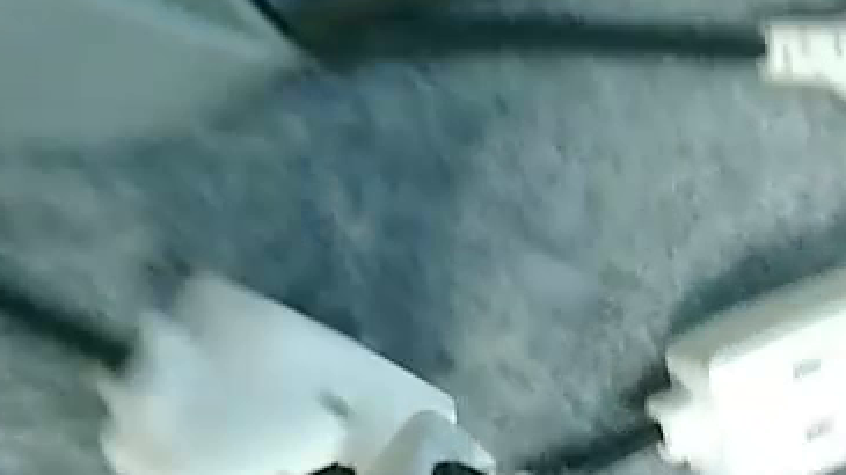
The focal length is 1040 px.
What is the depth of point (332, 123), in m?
0.17
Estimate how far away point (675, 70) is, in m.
0.18
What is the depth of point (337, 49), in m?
0.17
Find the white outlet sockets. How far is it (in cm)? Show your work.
Position in the image: (796, 378)
Edges: (766, 294), (836, 468)
Size in the image = √((836 - 766)² + (468 - 294)²) = 188 px
Real size ≈ 3.5 cm
Depth = focal length × real size / size in the image = 1040 × 3.5 / 188 = 19.4 cm
